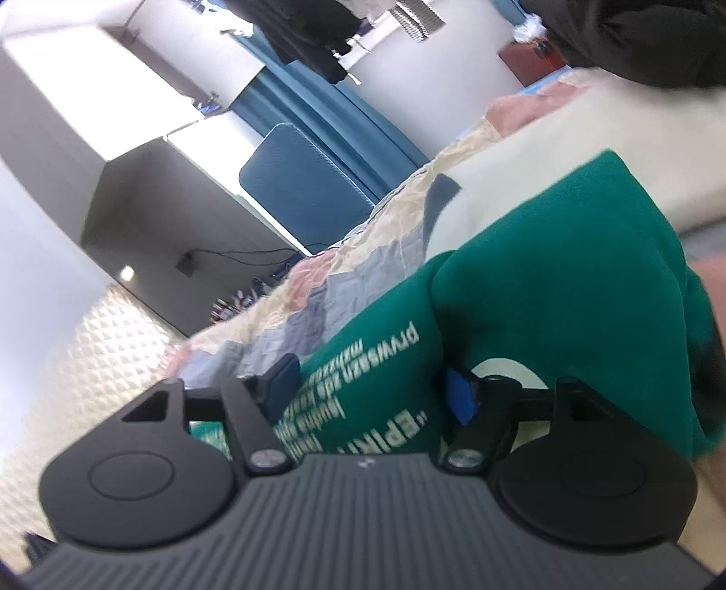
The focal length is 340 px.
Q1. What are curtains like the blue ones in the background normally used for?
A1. They are used to cover a window, blocking light and giving privacy.

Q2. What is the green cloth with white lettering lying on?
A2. On a bed with patchwork bedding

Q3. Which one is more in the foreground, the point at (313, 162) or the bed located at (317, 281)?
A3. the bed located at (317, 281)

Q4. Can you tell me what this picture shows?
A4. A tilted view of a bedroom from behind a black gripper, with a green printed cloth on a bed with patchwork bedding and blue curtains in the background.

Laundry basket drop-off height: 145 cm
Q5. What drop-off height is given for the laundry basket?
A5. 145 cm

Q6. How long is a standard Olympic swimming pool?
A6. A standard Olympic swimming pool is 50 metres long.

